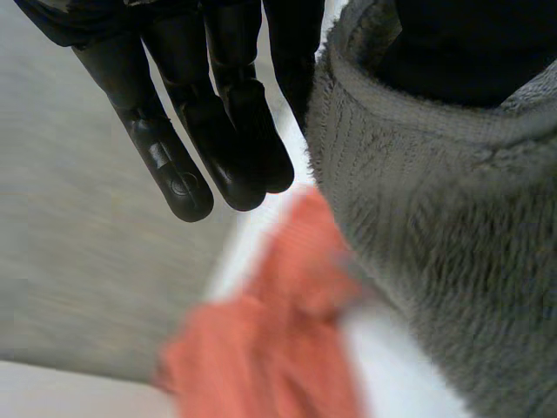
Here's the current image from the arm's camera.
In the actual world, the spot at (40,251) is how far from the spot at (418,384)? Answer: ~22.1 inches.
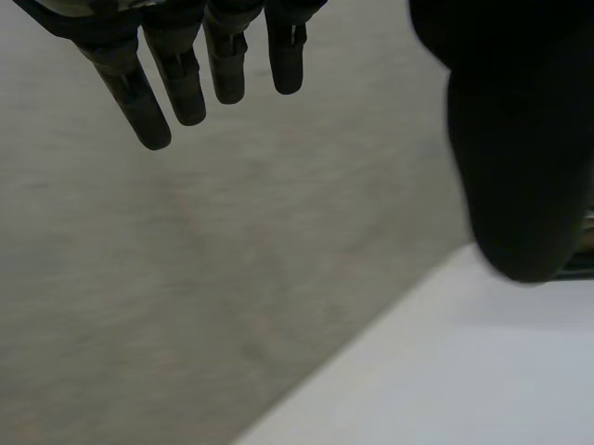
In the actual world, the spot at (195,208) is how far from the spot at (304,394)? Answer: ~14.5 inches.
